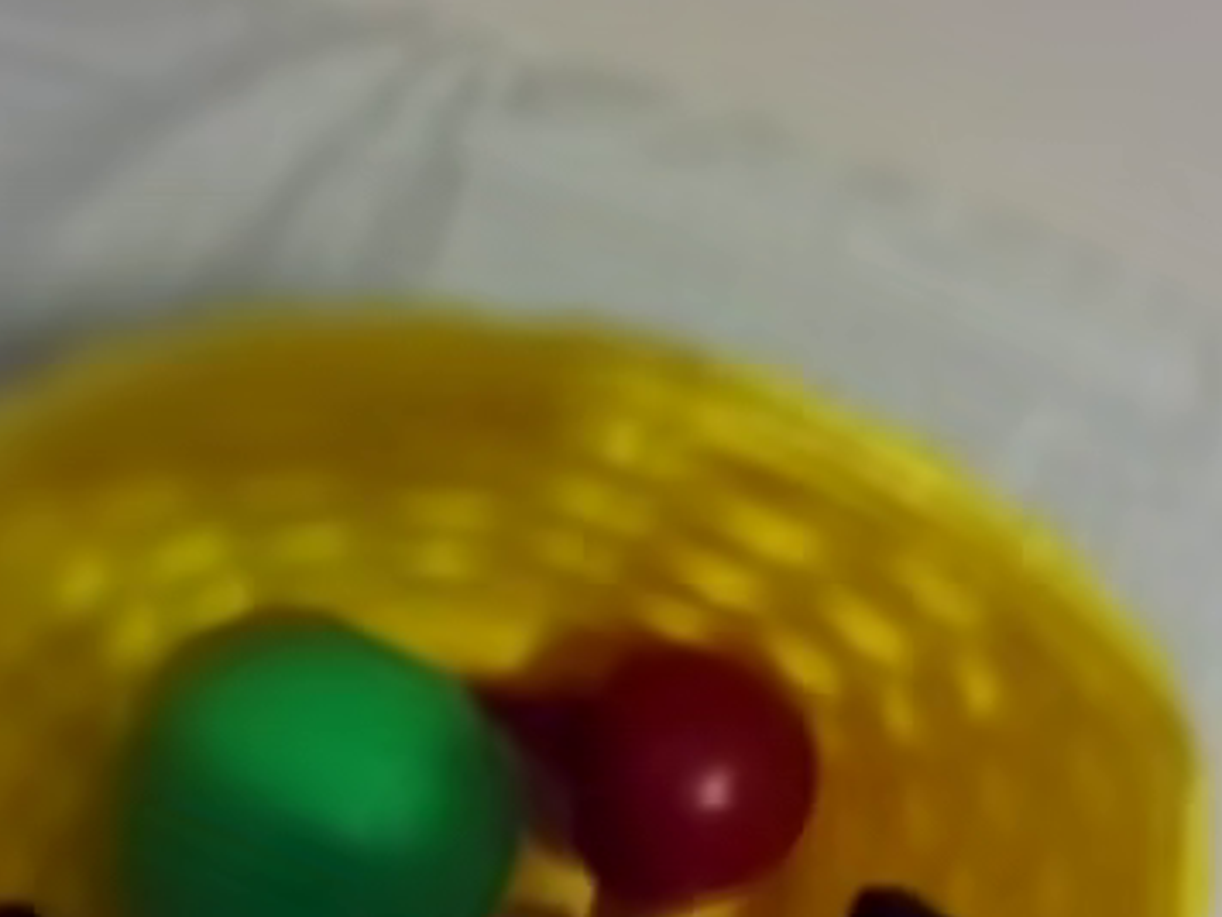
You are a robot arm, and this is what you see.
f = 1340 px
To grasp the small red fruit at pixel (x=691, y=774), the gripper must open about four centimetres.
The depth of the small red fruit at pixel (x=691, y=774) is twenty-three centimetres.
In the real scene, the pear at pixel (x=307, y=825) and the small red fruit at pixel (x=691, y=774) are separated by seven centimetres, point to point.
